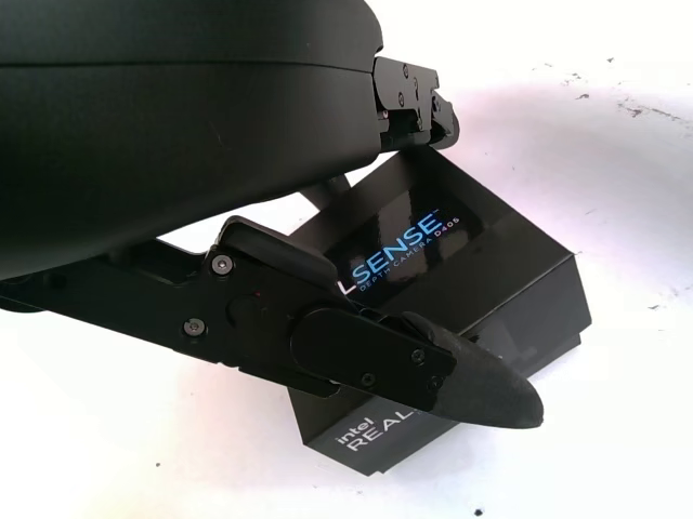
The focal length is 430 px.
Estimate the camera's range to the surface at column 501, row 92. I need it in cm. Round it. 25 cm
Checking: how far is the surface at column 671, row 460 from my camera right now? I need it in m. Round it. 0.14 m
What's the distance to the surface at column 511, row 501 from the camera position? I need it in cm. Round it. 15 cm
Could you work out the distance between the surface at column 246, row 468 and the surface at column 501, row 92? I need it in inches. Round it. 10 in
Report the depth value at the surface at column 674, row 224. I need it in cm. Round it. 17 cm
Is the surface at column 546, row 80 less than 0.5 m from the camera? yes
